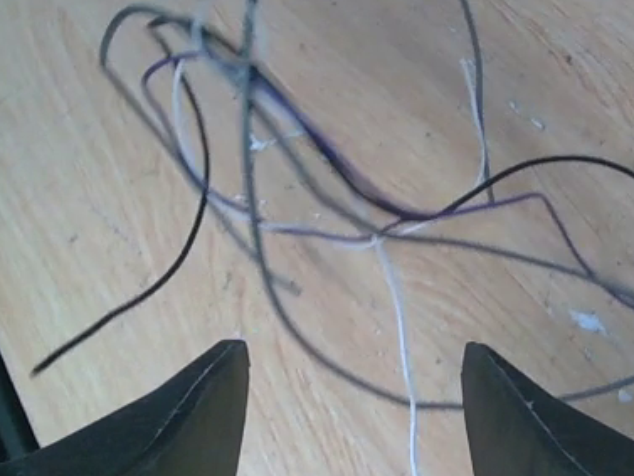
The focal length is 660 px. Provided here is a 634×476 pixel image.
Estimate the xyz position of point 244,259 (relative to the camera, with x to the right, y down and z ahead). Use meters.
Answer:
(-0.037, 0.012, 0.350)

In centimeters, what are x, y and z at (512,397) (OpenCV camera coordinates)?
(3.1, 2.5, 10.2)

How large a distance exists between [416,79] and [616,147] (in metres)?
0.113

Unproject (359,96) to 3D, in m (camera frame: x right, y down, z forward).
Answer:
(0.024, -0.078, 0.371)

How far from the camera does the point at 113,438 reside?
9.0cm

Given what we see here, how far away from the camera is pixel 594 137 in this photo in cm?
31.3

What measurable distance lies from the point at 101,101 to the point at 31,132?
0.053 metres

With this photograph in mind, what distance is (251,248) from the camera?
352 millimetres

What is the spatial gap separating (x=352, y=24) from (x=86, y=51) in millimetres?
188

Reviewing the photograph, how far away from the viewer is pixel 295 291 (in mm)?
332

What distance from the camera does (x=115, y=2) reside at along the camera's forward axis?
47.7cm

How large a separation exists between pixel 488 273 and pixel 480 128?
0.264ft

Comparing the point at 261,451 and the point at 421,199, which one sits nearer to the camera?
the point at 261,451

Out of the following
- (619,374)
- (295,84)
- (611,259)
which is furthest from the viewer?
(295,84)

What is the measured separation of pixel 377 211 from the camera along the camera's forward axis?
1.102 ft

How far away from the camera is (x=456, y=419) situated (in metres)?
0.278

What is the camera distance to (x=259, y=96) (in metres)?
0.395

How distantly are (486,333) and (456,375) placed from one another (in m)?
0.023

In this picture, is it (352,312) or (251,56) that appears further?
(251,56)

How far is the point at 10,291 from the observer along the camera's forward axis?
1.295 ft

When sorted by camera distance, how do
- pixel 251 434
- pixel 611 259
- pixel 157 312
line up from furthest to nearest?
pixel 157 312
pixel 251 434
pixel 611 259

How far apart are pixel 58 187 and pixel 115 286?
0.088 m
